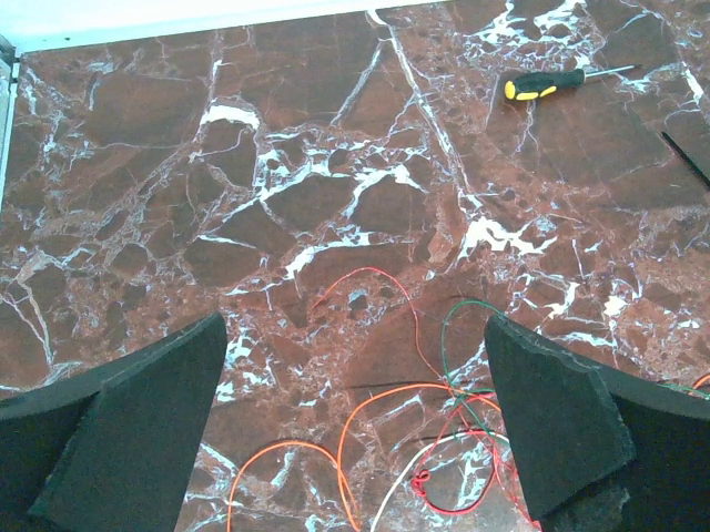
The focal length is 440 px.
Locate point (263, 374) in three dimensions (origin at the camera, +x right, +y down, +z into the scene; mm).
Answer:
(-80, 92, 375)

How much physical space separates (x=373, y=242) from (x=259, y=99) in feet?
0.66

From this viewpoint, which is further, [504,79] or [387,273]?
[504,79]

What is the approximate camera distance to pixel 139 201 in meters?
0.43

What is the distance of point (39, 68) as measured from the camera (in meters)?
0.48

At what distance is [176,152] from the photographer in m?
0.44

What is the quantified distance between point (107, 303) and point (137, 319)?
34 mm

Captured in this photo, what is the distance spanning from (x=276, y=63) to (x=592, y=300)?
1.319 ft

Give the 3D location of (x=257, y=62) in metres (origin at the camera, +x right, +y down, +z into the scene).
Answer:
(-0.108, -0.225, 0.475)

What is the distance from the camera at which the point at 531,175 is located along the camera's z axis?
42.6 centimetres

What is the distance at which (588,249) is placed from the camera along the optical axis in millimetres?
401

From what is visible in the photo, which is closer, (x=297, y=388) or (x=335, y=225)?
(x=297, y=388)

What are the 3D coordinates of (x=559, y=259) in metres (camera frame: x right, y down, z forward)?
(0.188, -0.007, 0.399)

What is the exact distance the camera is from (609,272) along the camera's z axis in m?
0.39

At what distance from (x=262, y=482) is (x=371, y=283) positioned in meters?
0.19

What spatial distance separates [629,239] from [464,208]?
0.16 meters

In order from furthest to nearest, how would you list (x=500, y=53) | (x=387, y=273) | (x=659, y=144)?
(x=500, y=53) → (x=659, y=144) → (x=387, y=273)

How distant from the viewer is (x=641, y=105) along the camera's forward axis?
44.6cm

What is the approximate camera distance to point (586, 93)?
17.80 inches

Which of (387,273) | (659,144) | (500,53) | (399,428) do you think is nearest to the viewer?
(399,428)

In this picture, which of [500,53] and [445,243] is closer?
[445,243]

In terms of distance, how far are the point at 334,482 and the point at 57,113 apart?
0.47m

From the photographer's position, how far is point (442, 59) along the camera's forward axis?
0.47 meters
